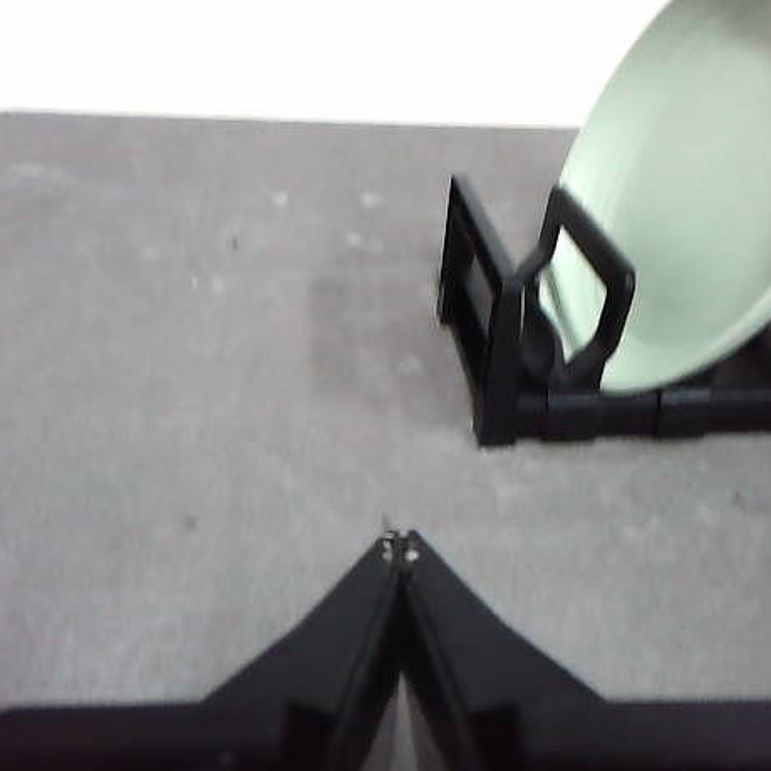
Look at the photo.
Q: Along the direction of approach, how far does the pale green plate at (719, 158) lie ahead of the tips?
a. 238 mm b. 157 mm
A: a
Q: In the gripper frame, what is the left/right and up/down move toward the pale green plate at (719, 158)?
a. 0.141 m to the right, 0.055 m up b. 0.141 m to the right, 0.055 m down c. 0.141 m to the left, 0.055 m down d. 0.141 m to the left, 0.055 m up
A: a
